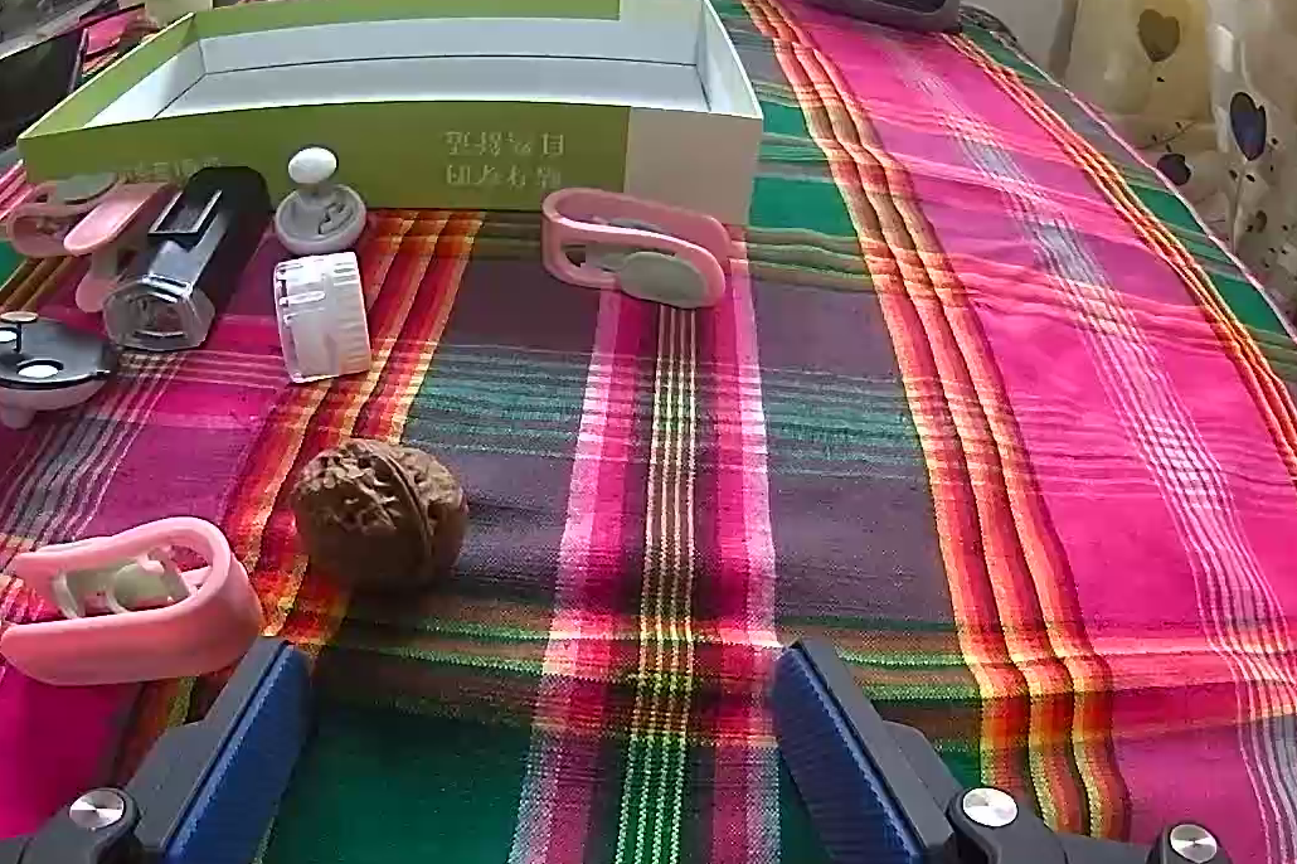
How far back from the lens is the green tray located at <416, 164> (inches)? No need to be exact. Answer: Approx. 8 in.
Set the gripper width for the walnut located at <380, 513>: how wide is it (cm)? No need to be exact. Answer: Approx. 3 cm.
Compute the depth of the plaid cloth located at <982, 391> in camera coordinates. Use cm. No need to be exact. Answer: Approx. 17 cm.
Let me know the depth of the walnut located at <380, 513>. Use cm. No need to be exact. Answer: Approx. 12 cm.
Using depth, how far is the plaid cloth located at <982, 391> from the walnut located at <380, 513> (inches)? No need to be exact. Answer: Approx. 6 in.
